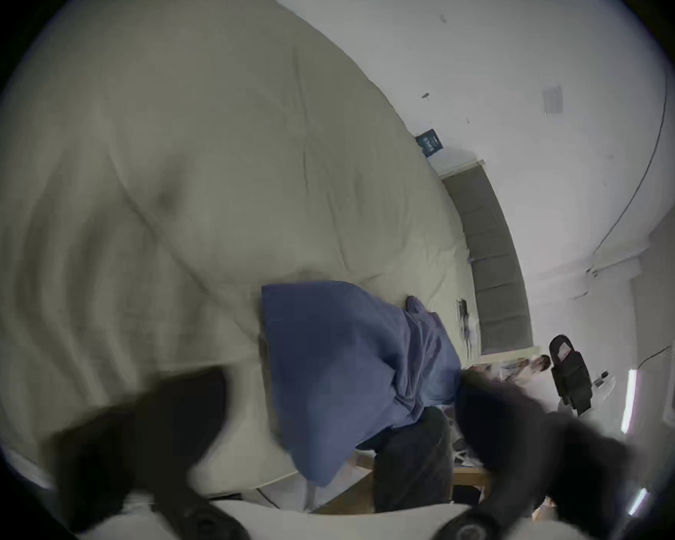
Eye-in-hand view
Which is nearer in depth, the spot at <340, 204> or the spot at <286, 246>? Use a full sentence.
Comparing the spot at <340, 204> and the spot at <286, 246>, the smaller distance from the camera belongs to the spot at <286, 246>.

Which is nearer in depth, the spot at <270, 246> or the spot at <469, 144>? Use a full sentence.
Comparing the spot at <270, 246> and the spot at <469, 144>, the smaller distance from the camera belongs to the spot at <270, 246>.

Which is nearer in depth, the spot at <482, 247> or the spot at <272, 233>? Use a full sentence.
Comparing the spot at <482, 247> and the spot at <272, 233>, the smaller distance from the camera belongs to the spot at <272, 233>.

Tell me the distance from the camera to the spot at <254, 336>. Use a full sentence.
The picture puts the spot at <254, 336> at a depth of 12.5cm.

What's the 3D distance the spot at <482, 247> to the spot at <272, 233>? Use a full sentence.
The distance from the spot at <482, 247> to the spot at <272, 233> is 117.3cm.

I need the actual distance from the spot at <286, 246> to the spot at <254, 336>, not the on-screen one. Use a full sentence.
The distance from the spot at <286, 246> to the spot at <254, 336> is 7.1cm.

